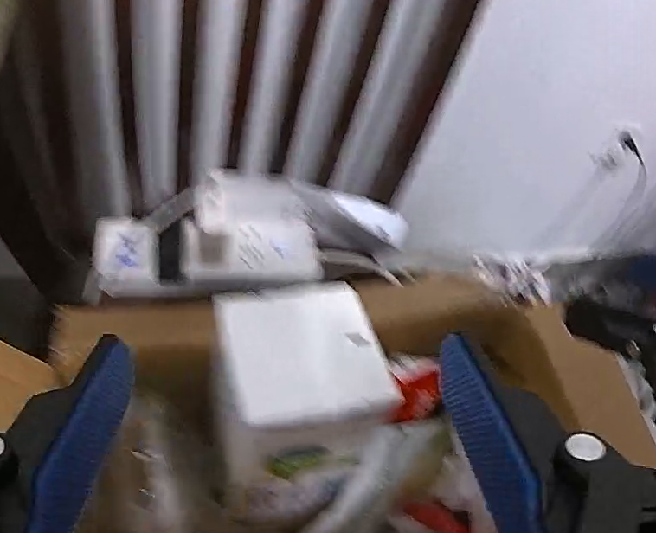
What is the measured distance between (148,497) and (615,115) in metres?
0.872

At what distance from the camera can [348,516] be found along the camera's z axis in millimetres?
299

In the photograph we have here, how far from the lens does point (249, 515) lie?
11.93 inches

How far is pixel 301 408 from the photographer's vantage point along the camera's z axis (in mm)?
225

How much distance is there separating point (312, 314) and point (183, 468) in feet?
0.368

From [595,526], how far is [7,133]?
1.748 ft

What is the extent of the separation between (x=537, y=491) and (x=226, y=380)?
192 millimetres

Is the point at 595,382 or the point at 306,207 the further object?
the point at 306,207

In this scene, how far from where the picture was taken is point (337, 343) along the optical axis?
25.2cm

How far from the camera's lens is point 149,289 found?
48.1cm

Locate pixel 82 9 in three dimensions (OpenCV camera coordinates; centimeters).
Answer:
(-24.9, -25.9, 45.4)

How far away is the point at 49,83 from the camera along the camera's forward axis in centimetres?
36.3

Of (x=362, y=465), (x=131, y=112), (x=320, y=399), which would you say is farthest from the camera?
(x=131, y=112)

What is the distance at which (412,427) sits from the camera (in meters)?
0.330

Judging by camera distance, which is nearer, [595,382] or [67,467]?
[67,467]

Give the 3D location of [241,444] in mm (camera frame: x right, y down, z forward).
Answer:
(-38, 82, 232)

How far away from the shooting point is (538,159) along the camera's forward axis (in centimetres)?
83.6

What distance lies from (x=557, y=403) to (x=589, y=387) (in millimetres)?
28

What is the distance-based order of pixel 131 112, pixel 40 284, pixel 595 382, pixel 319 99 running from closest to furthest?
pixel 595 382, pixel 131 112, pixel 319 99, pixel 40 284

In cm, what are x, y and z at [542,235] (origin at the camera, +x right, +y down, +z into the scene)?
(44.5, -5.5, 104.3)

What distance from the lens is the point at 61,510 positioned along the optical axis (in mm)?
72

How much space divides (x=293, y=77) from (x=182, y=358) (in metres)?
0.262

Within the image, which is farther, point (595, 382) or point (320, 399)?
point (595, 382)
